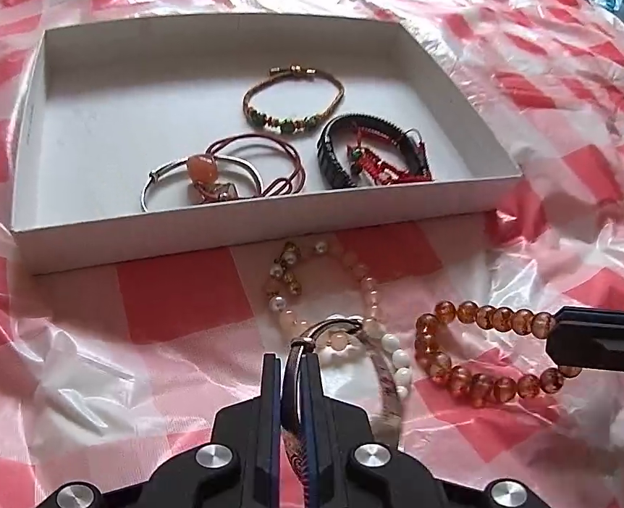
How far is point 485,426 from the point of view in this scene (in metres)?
0.17

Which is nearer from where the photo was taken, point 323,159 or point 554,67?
point 323,159

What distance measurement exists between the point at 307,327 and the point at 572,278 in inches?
6.75

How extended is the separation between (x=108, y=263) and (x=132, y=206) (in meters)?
0.04

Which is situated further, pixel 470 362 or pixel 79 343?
pixel 470 362

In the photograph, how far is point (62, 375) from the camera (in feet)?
0.49

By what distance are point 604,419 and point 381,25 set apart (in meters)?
0.33

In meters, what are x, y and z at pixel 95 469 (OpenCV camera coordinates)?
(-0.071, 0.073, 0.124)

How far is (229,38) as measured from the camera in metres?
0.30

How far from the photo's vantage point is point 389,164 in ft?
0.94

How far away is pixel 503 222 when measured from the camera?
0.28 m

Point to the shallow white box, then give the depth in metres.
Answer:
[28,161], 0.198 metres

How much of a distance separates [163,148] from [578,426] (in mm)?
266

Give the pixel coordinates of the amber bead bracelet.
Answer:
(485, 355)

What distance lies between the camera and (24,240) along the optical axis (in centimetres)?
16.4

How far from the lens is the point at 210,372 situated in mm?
180

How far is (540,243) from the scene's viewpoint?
27.9cm

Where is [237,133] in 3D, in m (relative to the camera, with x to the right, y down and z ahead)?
(-0.046, -0.075, 0.269)

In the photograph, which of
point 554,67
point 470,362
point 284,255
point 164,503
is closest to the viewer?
point 164,503

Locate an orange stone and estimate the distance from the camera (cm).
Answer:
(212, 175), 23.3 cm
